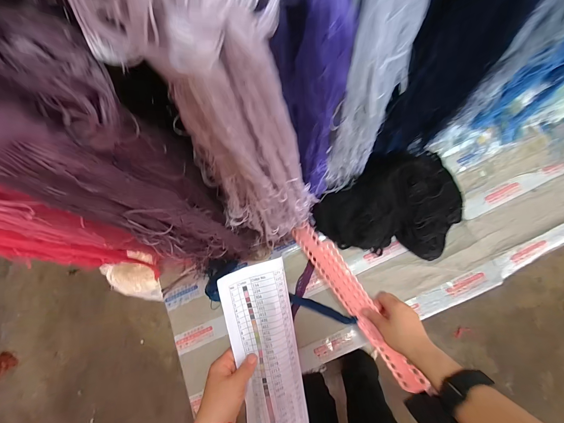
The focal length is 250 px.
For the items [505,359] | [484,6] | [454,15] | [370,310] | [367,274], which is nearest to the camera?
[484,6]

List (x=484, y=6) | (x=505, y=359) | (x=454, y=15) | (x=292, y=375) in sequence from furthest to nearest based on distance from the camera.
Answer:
(x=505, y=359), (x=292, y=375), (x=454, y=15), (x=484, y=6)

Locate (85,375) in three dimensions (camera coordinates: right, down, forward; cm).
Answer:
(-83.5, 69.8, 108.2)

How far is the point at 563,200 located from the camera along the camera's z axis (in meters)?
0.614

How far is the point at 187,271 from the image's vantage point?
2.059 feet

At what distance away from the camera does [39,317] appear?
115.2 cm

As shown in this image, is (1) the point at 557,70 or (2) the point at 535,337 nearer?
(1) the point at 557,70

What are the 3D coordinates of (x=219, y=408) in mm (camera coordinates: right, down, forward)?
(-79, 251, 326)

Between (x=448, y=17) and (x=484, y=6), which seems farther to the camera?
(x=448, y=17)

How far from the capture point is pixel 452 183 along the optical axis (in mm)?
573

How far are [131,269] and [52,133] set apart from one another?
0.614 metres

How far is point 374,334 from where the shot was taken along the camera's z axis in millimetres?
479

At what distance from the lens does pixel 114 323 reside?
113.7 cm

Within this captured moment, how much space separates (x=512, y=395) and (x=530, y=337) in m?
0.260

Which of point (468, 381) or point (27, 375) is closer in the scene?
point (468, 381)

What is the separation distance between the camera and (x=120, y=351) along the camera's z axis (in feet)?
3.608

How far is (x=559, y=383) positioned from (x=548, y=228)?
915mm

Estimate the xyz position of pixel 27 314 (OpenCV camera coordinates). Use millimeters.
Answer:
(-1145, 464, 1144)

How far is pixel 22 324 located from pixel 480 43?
1760 mm

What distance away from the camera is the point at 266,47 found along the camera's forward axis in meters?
0.146

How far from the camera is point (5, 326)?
1126 mm

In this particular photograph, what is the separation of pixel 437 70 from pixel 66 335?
5.294 ft

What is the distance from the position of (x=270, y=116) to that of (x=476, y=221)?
2.083 ft
